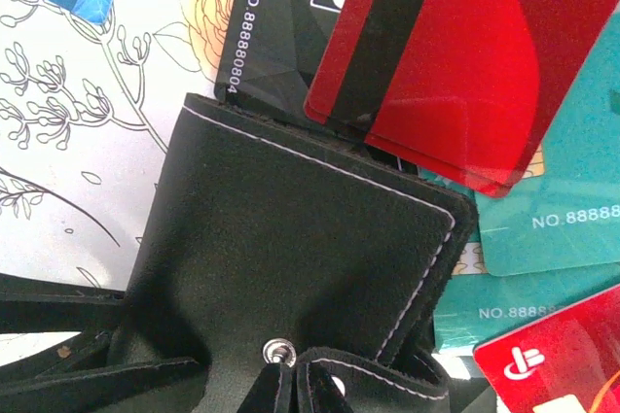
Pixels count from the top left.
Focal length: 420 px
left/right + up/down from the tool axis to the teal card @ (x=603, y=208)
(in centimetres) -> 7 cm to the right, then 4 cm up
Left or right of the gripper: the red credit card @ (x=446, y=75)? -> Right
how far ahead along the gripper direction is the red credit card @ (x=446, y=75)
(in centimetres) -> About 3 cm
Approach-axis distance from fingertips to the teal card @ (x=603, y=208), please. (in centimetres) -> About 2 cm
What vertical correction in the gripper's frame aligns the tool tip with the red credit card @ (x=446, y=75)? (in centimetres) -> 6 cm up
